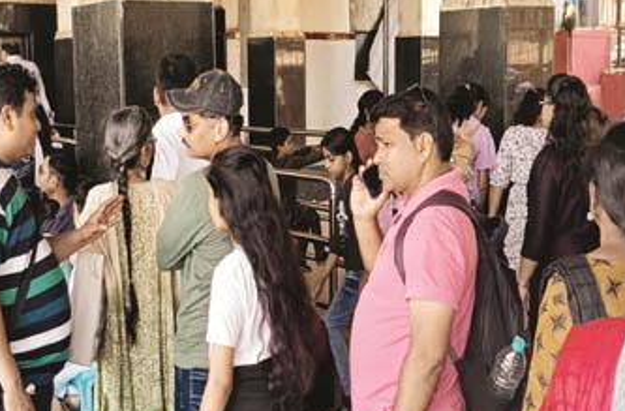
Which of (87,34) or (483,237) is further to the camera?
(87,34)

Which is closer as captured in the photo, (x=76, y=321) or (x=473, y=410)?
(x=473, y=410)

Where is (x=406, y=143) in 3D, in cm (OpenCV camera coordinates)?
(23, -15, 223)

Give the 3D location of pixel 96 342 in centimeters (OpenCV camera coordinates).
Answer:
(-67, 43, 277)

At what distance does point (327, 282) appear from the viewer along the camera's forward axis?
16.6 ft

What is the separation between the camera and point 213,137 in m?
2.77

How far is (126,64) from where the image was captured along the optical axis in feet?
12.2

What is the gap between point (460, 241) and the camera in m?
2.05

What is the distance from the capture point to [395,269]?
2.10m

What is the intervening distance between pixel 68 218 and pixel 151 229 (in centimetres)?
63

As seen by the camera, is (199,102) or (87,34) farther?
(87,34)

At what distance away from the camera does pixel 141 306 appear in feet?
9.54

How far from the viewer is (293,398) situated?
2.34 meters

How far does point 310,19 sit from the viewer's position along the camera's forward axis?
1344cm

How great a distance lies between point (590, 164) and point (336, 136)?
89.5 inches

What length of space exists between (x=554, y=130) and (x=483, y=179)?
1.50m

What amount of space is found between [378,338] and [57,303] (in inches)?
37.1

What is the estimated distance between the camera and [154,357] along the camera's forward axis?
116 inches

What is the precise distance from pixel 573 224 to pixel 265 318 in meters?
1.69

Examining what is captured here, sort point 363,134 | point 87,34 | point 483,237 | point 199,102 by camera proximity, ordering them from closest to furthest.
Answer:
1. point 483,237
2. point 199,102
3. point 87,34
4. point 363,134

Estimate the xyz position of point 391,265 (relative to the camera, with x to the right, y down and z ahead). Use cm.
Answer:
(18, 14, 211)

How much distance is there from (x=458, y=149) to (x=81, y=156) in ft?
5.89

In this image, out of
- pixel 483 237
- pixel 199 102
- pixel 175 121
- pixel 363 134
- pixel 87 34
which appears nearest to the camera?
pixel 483 237
